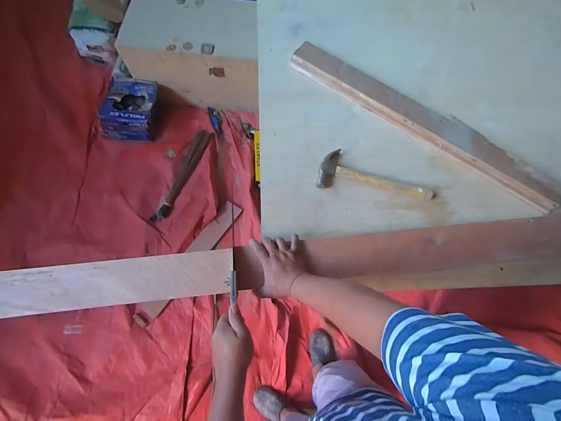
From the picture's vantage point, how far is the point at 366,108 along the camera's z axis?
2.639 feet

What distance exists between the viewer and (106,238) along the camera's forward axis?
1.396 metres

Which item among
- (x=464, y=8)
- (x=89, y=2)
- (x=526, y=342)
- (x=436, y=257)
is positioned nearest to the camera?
(x=436, y=257)

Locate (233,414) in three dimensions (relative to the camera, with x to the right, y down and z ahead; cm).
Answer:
(-7.7, 33.3, 42.8)

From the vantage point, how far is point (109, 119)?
1.446 m

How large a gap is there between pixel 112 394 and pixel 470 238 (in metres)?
1.515

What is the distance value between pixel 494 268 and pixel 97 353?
1612mm

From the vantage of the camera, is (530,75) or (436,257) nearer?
(436,257)

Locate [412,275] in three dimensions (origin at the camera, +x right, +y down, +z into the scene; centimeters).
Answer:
(33.3, 16.3, 66.1)

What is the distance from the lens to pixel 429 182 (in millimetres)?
754

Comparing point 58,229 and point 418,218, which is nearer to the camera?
point 418,218

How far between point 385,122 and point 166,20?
1369mm

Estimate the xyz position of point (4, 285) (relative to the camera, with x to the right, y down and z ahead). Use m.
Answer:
(-0.618, 0.169, 0.588)

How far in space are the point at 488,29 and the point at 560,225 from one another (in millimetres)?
751

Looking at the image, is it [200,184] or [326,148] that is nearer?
[326,148]

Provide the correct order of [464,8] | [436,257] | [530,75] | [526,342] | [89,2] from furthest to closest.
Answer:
1. [89,2]
2. [526,342]
3. [464,8]
4. [530,75]
5. [436,257]

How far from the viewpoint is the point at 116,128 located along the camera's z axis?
149.7 cm

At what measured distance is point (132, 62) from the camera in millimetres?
1410

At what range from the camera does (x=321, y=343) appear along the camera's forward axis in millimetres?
1266

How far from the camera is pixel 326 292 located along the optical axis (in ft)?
1.522

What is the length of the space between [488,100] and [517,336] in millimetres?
1215

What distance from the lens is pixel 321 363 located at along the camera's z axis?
1.208 meters

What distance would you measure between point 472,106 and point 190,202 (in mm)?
1342
